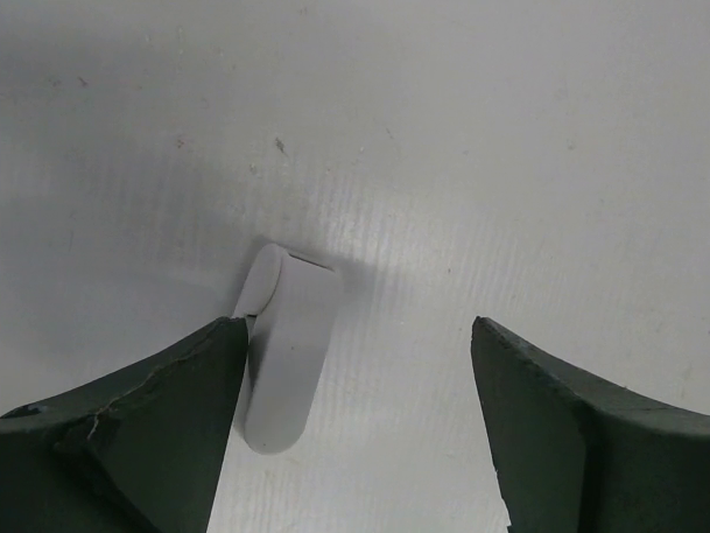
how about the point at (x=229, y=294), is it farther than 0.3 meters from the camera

no

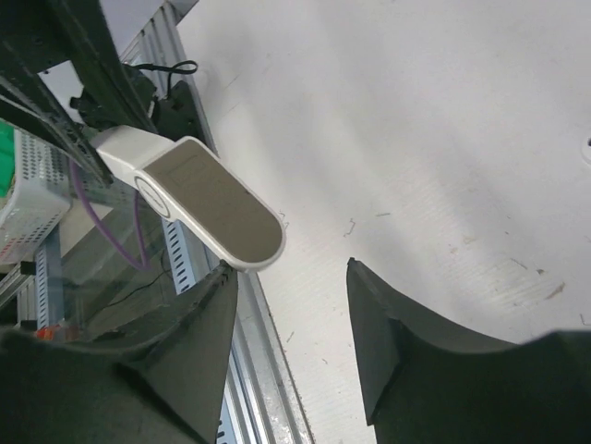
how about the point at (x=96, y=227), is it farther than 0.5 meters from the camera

yes

